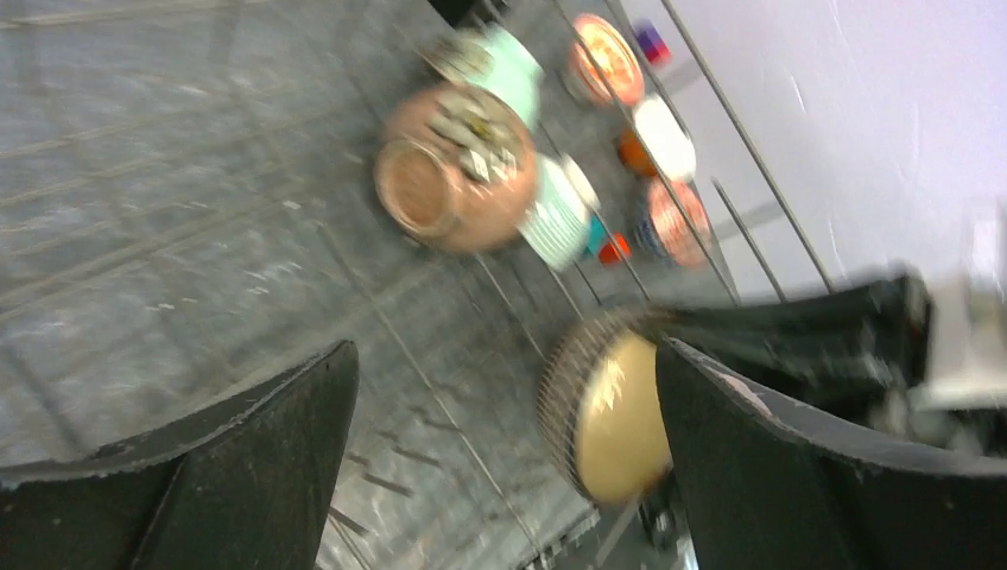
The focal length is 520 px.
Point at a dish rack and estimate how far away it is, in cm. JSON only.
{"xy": [208, 252], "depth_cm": 36.2}
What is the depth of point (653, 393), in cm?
27.2
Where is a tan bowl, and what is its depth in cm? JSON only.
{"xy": [456, 178], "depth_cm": 34.4}
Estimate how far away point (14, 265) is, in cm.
29.9
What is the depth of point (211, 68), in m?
0.397
